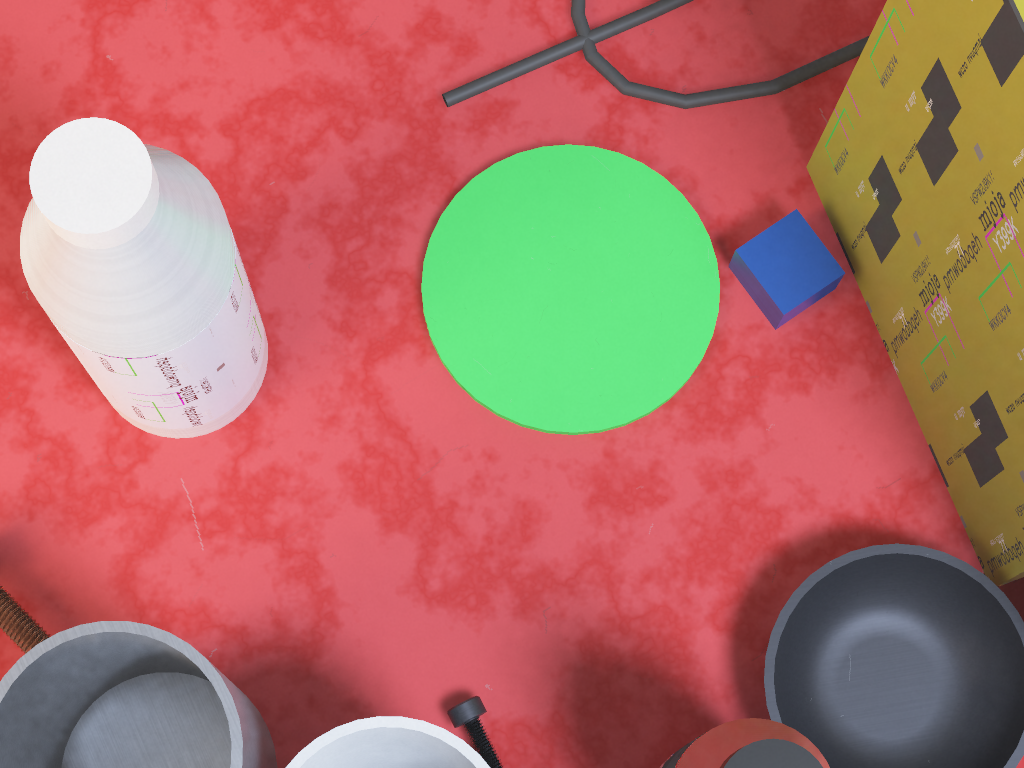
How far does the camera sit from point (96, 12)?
73.0 cm

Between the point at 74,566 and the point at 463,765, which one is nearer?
the point at 463,765

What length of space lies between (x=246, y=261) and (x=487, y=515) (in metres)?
0.12

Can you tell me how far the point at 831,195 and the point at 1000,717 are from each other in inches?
6.93

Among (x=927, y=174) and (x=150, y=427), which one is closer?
(x=927, y=174)

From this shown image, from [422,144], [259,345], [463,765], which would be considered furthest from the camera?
[422,144]

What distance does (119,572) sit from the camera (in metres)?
0.69

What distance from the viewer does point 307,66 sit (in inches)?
28.65

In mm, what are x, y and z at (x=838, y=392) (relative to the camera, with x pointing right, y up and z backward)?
(107, -3, -706)

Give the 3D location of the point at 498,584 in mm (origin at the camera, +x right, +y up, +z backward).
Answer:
(-4, -64, -689)

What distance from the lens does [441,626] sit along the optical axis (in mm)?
686

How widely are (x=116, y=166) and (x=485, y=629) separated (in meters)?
0.22

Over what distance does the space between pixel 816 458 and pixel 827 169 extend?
0.309 ft

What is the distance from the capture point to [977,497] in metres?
0.67

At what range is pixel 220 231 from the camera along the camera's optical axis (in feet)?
1.90

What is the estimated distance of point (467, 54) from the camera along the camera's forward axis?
28.75 inches

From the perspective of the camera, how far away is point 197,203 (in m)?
0.57

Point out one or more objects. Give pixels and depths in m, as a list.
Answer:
- bottle (142, 278): 0.556 m
- coaster (570, 289): 0.708 m
